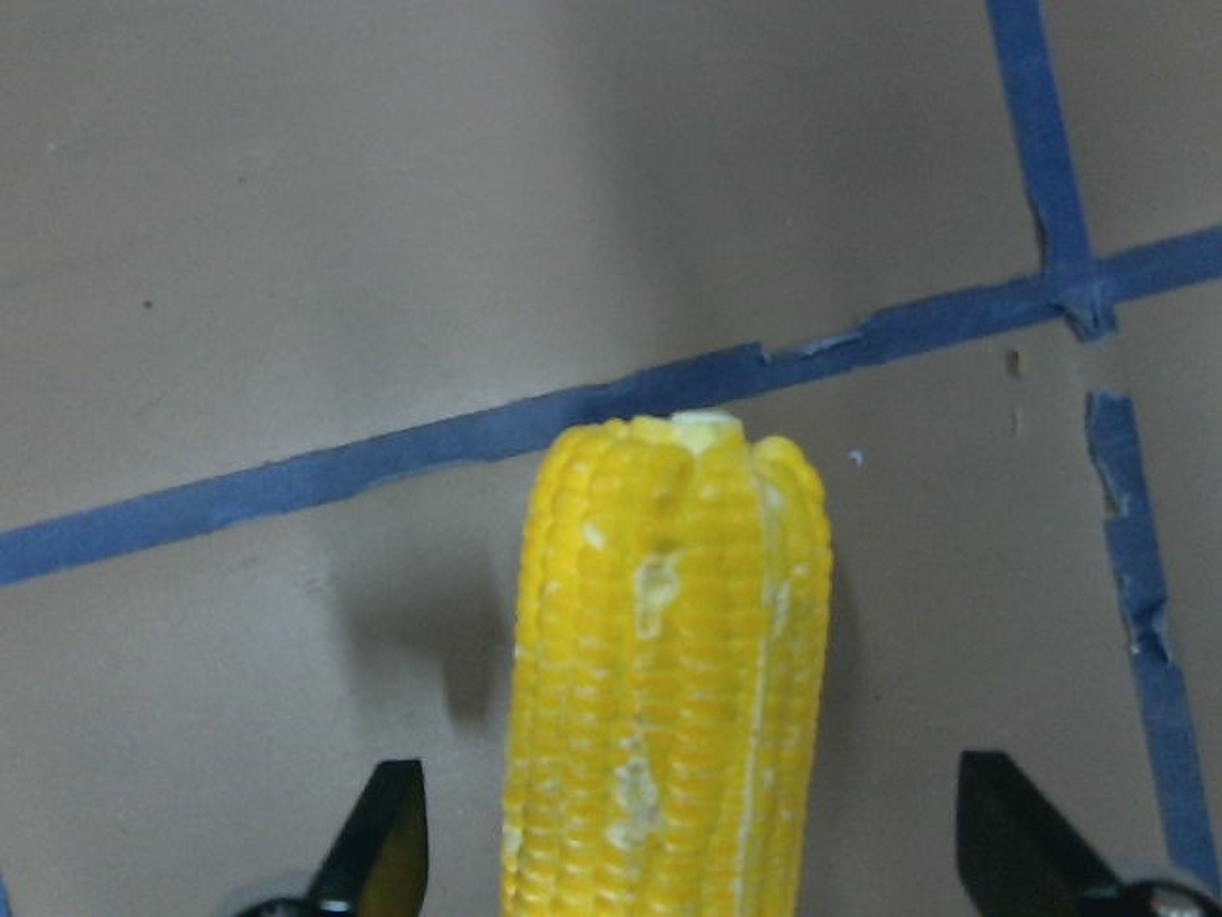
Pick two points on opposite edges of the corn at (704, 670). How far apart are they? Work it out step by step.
Actual span ≈ 4.9 cm
Edges: (516, 657), (819, 679)
Span in pixels = √((819 - 516)² + (679 - 657)²) = 304 px
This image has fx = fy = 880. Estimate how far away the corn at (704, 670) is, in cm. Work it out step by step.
Depth = focal length · actual span / span in pixels = 880 · 4.9 / 304 = 14.2 cm
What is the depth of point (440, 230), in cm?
16.8
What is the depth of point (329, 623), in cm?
17.4
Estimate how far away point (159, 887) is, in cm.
17.7
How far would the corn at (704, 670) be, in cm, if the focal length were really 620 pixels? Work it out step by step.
Depth = focal length · actual span / span in pixels = 620 · 4.9 / 304 = 10.0 cm
